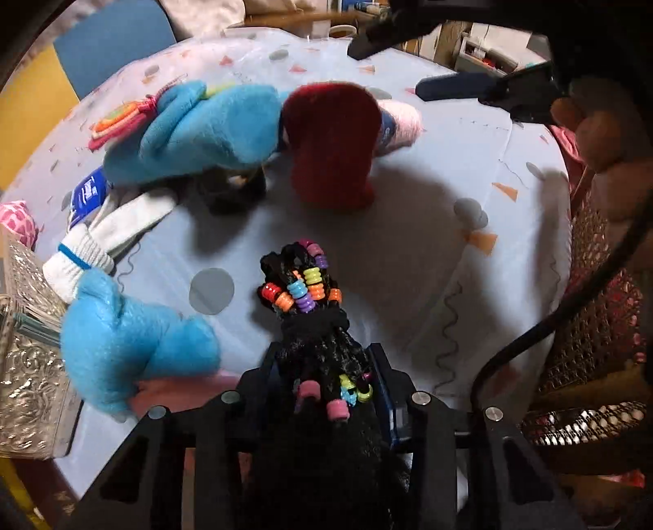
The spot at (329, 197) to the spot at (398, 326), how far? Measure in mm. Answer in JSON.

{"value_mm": 89}

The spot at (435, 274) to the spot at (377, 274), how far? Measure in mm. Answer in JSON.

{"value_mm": 40}

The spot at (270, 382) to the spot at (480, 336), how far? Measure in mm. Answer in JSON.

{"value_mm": 132}

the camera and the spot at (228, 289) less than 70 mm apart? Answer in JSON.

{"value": false}

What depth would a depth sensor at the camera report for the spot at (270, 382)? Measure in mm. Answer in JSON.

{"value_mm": 89}

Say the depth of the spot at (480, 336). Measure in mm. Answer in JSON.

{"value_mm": 139}

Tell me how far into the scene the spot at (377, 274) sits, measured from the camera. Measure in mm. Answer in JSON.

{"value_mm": 156}

